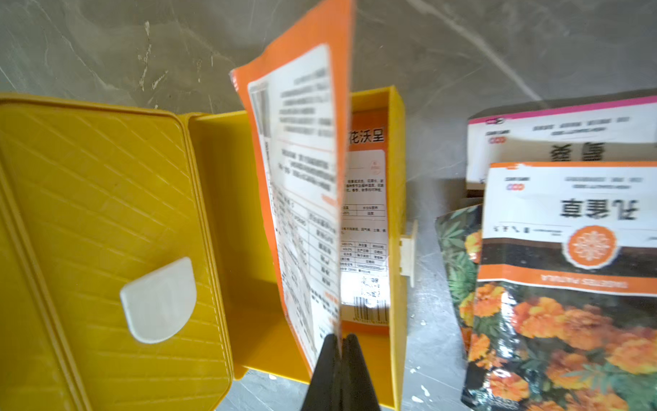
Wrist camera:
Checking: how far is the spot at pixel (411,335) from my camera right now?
roughly 21.1 centimetres
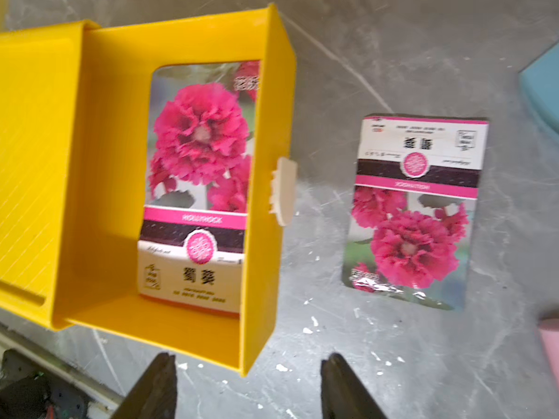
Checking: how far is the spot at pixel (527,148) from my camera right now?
roughly 31.9 centimetres
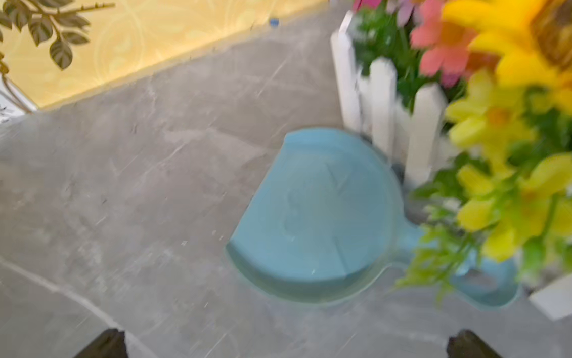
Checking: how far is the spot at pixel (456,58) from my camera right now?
roughly 13.5 centimetres
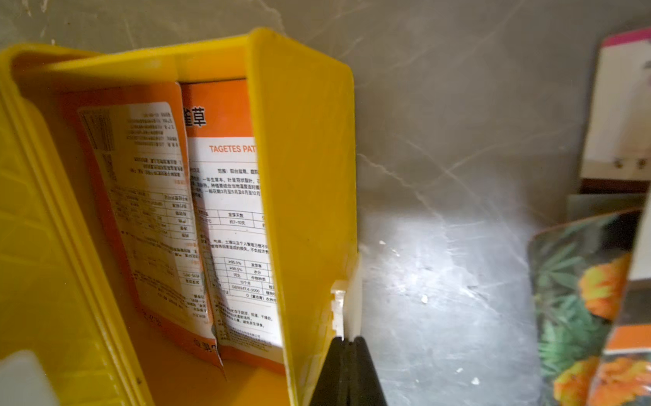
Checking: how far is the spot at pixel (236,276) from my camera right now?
roughly 14.6 centimetres
